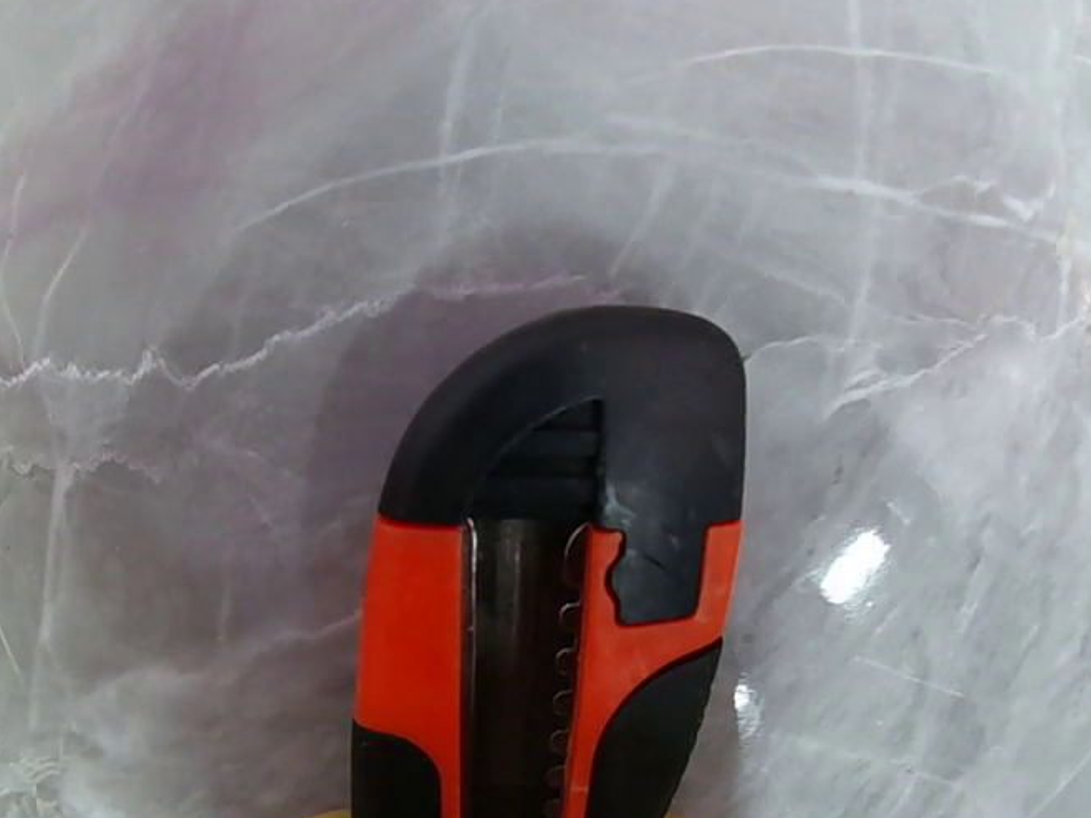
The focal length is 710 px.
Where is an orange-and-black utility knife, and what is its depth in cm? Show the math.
Location: (558, 530)
Edge pixels: (364, 632), (712, 676)
Size in the image = √((712 − 364)² + (676 − 632)²) = 351 px
Physical size ≈ 3.5 cm
Depth = focal length × physical size / size in the image = 710 × 3.5 / 351 = 7.1 cm
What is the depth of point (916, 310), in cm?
7.6
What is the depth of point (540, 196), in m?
0.076
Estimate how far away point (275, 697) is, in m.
0.088
